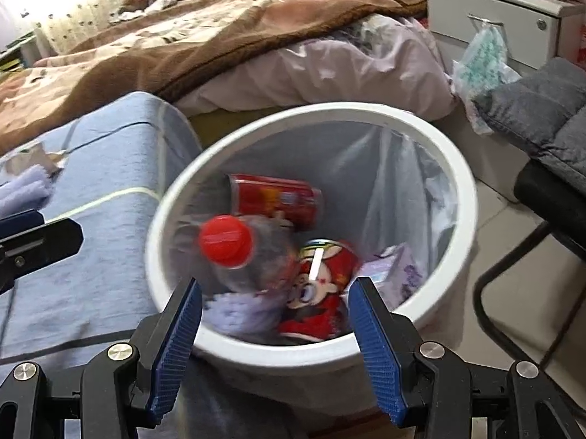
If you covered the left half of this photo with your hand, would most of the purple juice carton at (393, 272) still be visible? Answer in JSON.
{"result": "yes"}
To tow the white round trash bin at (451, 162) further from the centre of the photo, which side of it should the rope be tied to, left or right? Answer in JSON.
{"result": "right"}
